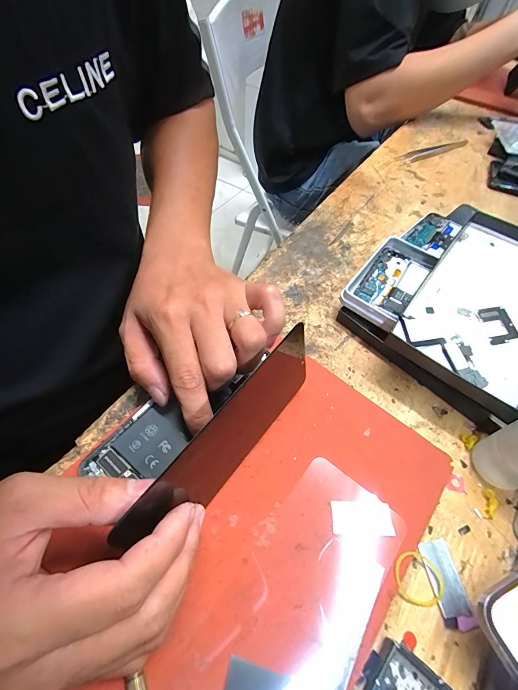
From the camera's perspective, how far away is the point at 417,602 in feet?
0.644

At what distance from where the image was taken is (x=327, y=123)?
0.666 m

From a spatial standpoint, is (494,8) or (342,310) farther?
(494,8)

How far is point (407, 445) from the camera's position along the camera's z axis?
0.805 ft

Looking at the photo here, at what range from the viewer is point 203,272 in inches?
9.77

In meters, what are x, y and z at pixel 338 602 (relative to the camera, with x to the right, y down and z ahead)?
(0.046, 0.149, 0.191)

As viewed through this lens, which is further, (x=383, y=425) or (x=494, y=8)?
(x=494, y=8)

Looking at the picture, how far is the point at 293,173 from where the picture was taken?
709mm

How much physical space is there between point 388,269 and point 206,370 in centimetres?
20.1

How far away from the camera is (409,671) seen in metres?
0.178

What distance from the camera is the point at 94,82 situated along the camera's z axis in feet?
0.683

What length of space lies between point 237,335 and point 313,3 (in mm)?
626

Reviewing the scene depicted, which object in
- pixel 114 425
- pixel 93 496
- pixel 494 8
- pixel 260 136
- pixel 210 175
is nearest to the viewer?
pixel 93 496

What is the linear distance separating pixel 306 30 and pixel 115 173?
53.3cm

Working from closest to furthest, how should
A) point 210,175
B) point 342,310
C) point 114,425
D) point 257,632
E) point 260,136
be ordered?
point 257,632 < point 114,425 < point 342,310 < point 210,175 < point 260,136

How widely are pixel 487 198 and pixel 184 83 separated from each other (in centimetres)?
39.3

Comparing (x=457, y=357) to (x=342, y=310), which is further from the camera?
(x=342, y=310)

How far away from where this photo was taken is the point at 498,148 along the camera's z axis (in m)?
0.477

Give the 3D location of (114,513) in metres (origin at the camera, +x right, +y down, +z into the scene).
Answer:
(-0.069, 0.080, 0.157)

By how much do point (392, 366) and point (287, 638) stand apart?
0.669ft

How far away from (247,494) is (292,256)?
0.243m

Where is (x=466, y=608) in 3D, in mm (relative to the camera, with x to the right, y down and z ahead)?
(121, 154, 193)

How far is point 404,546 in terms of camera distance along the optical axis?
20.8 centimetres
